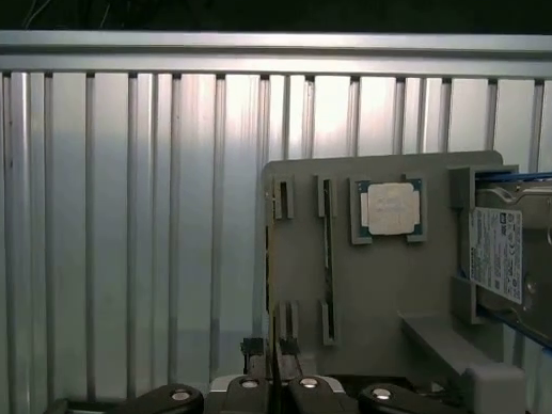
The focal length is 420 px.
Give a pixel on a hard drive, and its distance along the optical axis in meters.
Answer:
(526, 264), 0.274 meters

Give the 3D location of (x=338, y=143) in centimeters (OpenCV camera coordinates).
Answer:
(5.6, -5.6, 38.0)

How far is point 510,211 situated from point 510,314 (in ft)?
0.241

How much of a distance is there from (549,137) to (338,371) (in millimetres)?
278

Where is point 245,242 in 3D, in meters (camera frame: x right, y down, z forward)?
(-0.029, 0.033, 0.382)

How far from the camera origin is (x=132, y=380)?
38.5 cm

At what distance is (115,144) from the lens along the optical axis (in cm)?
38.0

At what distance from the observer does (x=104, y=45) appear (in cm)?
37.3

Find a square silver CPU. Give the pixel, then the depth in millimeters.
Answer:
[391, 211], 360 millimeters

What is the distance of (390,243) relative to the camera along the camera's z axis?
1.226 feet

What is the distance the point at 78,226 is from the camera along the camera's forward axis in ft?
1.249

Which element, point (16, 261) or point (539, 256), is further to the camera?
point (16, 261)

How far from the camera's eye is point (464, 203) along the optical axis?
1.130ft

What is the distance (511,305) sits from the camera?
291 mm

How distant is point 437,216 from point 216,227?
0.195 meters

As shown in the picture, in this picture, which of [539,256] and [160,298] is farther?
[160,298]

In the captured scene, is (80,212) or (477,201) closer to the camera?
(477,201)

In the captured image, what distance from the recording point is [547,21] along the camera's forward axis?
1.187 m

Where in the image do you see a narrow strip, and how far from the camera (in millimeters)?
(328, 268), 364 millimeters

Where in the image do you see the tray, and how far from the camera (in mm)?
[380, 300], 376 mm

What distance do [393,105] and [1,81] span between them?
35.9 centimetres
